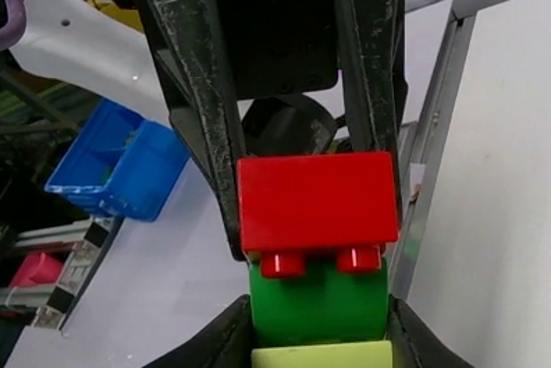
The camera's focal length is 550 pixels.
Input: What would a ruler say the red lego brick at (x=330, y=204) is, lengthwise, in cm?
Output: Roughly 3.1 centimetres.
Input: need width of the red lego brick at (x=330, y=204)
Give it in cm.
Output: Roughly 1.9 centimetres.
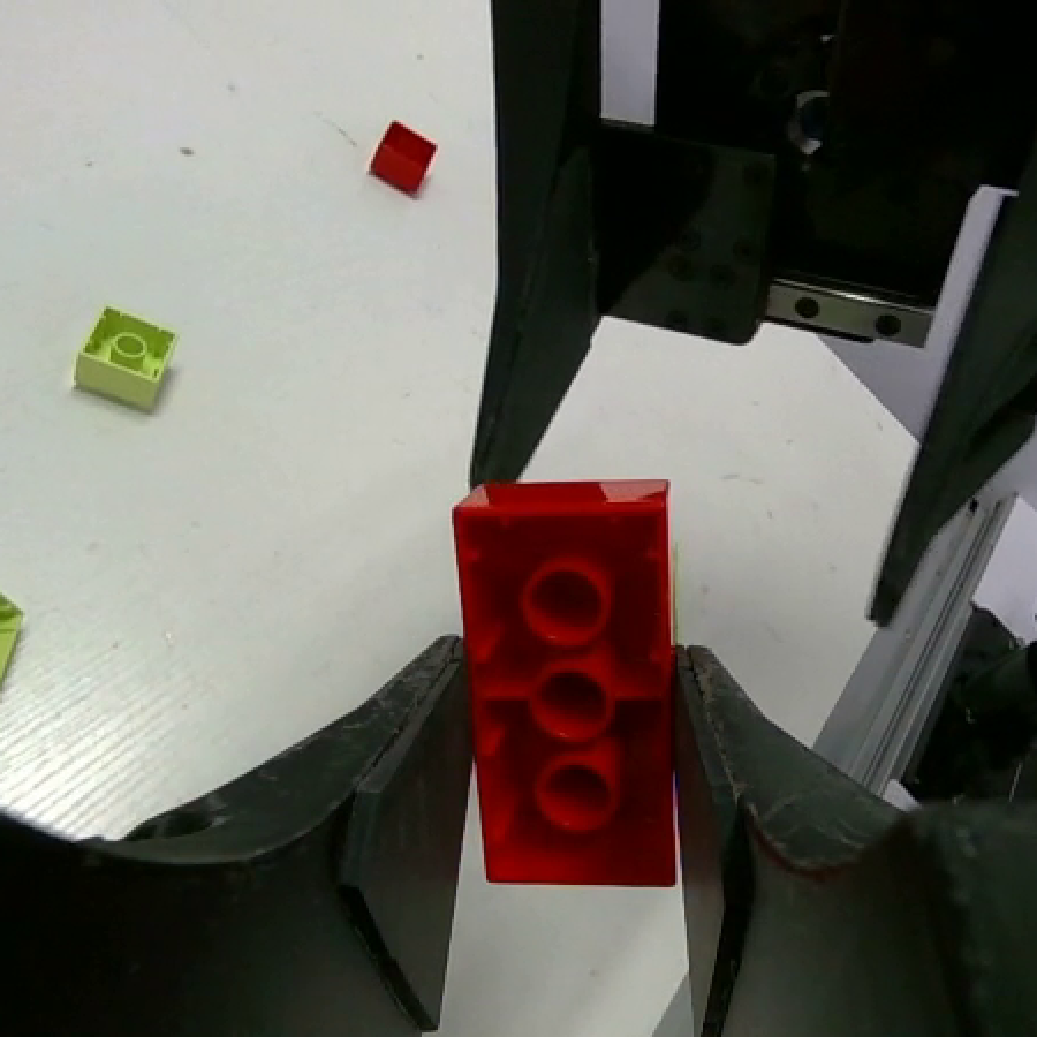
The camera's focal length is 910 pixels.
Input: need width of the green brick at (x=125, y=356)
Give it in cm.
Output: Roughly 3.4 centimetres.
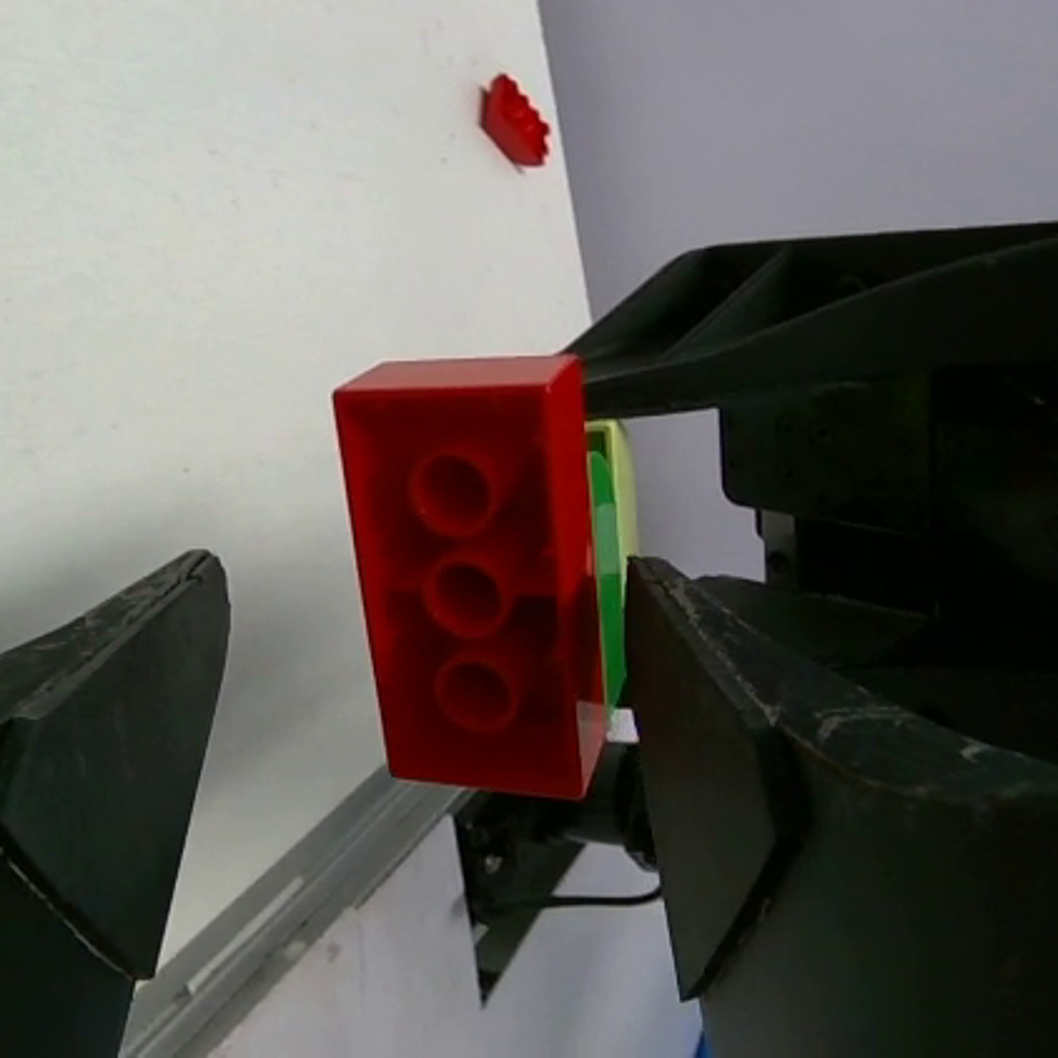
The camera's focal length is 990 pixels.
Input: need width of the red lego at (x=462, y=450)
Give it in cm.
Output: Roughly 3.5 centimetres.
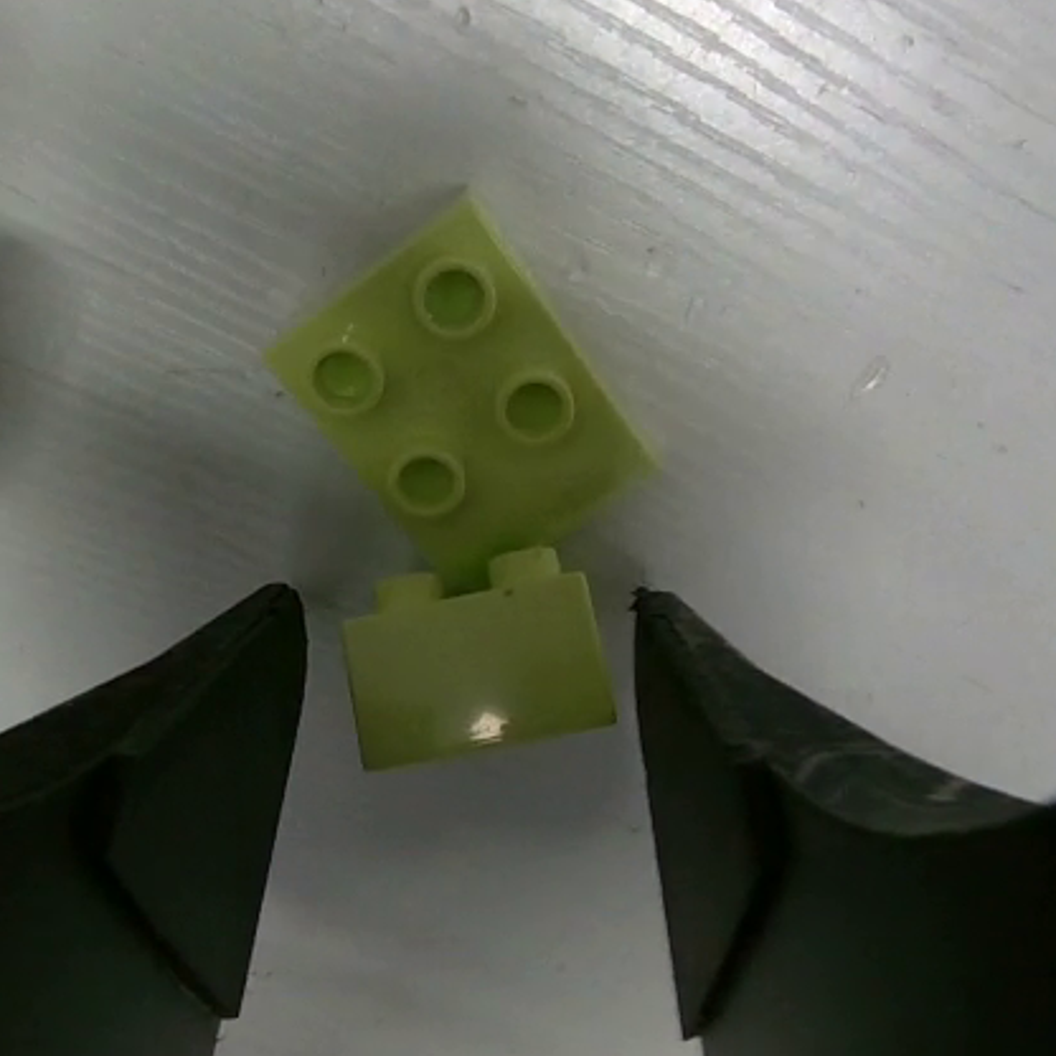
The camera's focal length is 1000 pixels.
Input: need width of the small lime brick at (x=483, y=668)
Give it in cm.
Output: Roughly 1.9 centimetres.
